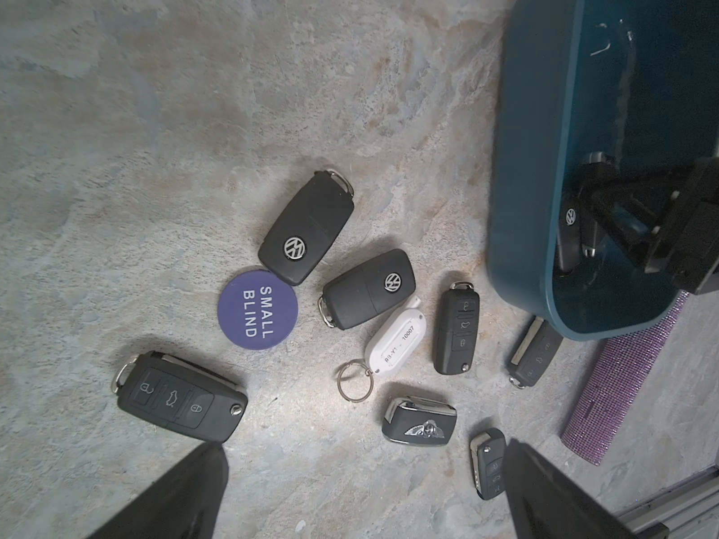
> How far away does the point at (12,412) sit from the point where this was shot, in cm? Roughly is fine.
approx. 15 cm
> In the actual world, the point at (555,470) is how far from the point at (472,204), in cm? Roughly is fine.
approx. 19 cm
> how far apart the point at (46,476) and the point at (524,58)
Answer in cm. Roughly is fine.
approx. 37 cm
